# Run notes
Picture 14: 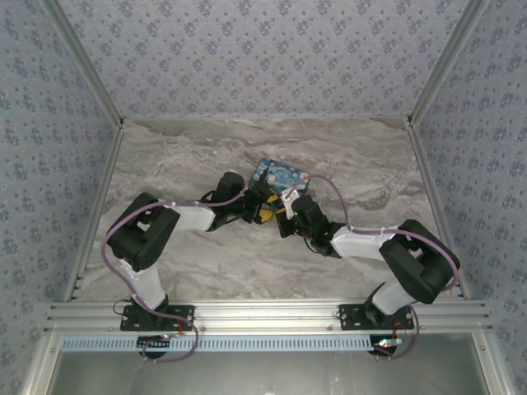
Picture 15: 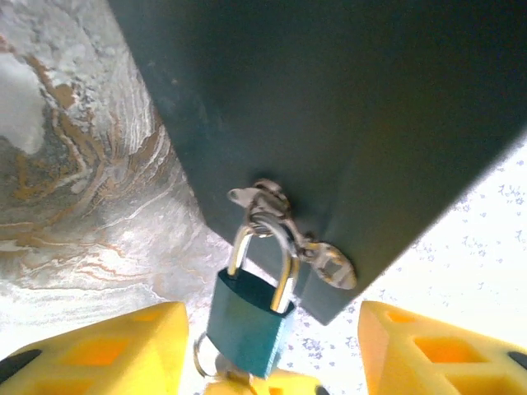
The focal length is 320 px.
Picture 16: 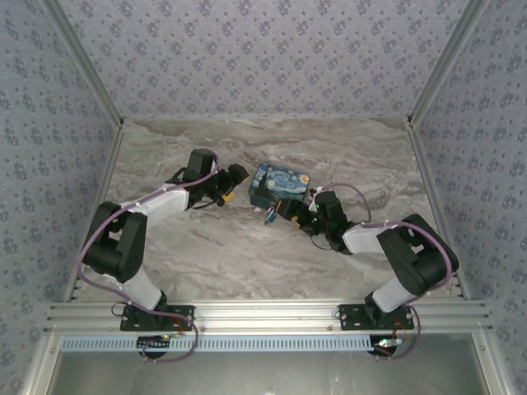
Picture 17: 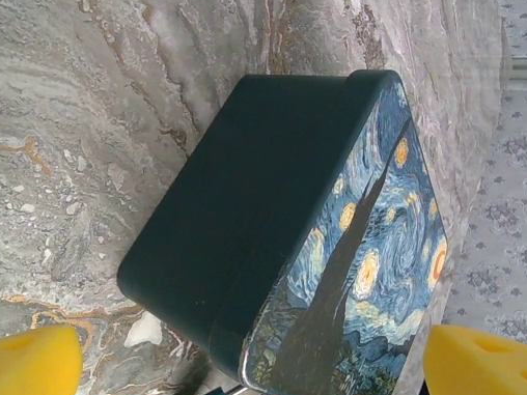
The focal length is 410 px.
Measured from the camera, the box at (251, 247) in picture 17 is 14.2 cm away.
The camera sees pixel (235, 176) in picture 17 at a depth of 16.5 cm.
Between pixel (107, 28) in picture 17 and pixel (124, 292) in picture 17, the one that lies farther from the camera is pixel (124, 292) in picture 17.
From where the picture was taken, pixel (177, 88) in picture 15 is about 7.8 cm away.
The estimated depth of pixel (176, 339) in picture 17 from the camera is 20.4 cm.
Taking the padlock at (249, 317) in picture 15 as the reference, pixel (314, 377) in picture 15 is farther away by 3.4 cm.
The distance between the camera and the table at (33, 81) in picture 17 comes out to 12.8 cm.
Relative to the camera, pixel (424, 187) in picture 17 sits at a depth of 21.3 cm.
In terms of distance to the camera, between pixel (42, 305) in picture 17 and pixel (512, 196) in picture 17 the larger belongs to pixel (512, 196) in picture 17.
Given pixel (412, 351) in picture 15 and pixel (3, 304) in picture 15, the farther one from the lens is pixel (3, 304) in picture 15.
